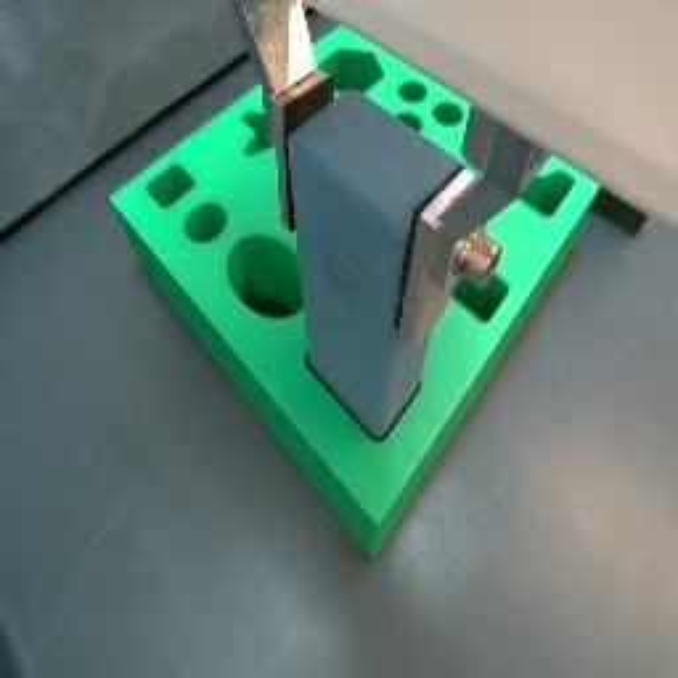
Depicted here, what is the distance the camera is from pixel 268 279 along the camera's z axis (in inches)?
10.70

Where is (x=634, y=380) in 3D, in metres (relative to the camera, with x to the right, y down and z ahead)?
(0.187, 0.018, 0.253)

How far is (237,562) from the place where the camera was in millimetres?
215

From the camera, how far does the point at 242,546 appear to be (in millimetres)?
219

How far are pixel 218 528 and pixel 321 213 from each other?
0.149 metres

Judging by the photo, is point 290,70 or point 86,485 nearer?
point 290,70

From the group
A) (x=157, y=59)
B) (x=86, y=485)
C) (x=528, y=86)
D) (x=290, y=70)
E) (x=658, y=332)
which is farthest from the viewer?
(x=157, y=59)

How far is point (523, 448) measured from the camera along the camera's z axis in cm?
23.7

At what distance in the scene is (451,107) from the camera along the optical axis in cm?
30.2

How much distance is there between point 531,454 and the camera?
23.5cm

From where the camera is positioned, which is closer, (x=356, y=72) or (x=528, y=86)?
(x=528, y=86)

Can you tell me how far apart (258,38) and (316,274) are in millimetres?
63

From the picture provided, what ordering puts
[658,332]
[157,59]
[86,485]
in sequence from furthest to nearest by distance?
1. [157,59]
2. [658,332]
3. [86,485]

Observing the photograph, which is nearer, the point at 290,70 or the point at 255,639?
the point at 290,70

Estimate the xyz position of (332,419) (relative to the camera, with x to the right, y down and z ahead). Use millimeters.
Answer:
(1, 27, 195)

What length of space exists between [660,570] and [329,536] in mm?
167

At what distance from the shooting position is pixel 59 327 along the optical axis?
286 millimetres

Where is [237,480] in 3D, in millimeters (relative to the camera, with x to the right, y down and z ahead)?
(-53, 59, 234)

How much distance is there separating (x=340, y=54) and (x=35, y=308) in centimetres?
27.4

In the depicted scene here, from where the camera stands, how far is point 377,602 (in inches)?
8.07

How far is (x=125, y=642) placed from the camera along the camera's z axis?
0.201 m

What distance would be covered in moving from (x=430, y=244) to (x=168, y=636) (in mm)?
189

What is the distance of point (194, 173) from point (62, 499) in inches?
6.63
